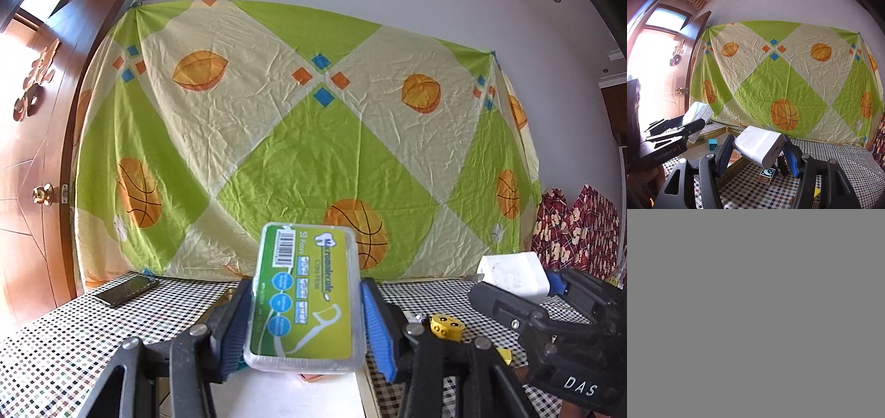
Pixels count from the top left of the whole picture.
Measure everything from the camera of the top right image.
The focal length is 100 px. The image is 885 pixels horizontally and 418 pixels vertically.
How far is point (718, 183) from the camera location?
157 mm

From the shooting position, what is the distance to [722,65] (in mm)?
566

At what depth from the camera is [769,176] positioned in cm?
19.6

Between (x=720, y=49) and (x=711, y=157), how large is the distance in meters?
0.706

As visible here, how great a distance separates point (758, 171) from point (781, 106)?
334 mm

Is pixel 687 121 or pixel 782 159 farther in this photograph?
pixel 782 159

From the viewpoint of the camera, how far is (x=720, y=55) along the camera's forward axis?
0.563 meters

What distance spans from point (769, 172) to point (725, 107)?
0.492 meters

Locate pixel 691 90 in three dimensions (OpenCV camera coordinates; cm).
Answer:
(-52.7, -16.1, 65.1)

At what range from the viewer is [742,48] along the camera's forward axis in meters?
0.515

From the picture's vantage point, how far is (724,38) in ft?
1.794

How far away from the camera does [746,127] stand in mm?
604

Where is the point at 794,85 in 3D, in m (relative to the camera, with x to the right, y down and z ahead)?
(0.185, -0.125, 0.455)

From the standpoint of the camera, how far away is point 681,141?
0.084m

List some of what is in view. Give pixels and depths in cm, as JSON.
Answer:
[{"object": "white charger", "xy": [759, 146], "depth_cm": 8.6}]

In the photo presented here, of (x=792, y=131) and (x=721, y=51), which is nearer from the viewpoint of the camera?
(x=792, y=131)

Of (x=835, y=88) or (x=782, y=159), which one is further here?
(x=835, y=88)

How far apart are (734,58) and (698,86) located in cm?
36.6
